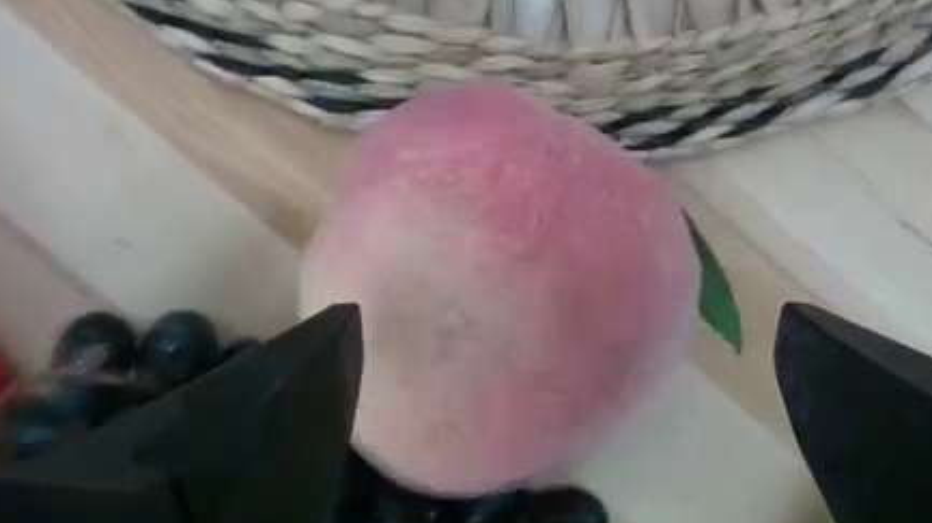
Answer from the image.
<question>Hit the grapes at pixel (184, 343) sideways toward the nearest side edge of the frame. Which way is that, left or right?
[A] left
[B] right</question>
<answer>[A] left</answer>
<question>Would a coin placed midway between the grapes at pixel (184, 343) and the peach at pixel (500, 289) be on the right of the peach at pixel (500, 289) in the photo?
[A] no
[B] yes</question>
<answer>[A] no</answer>
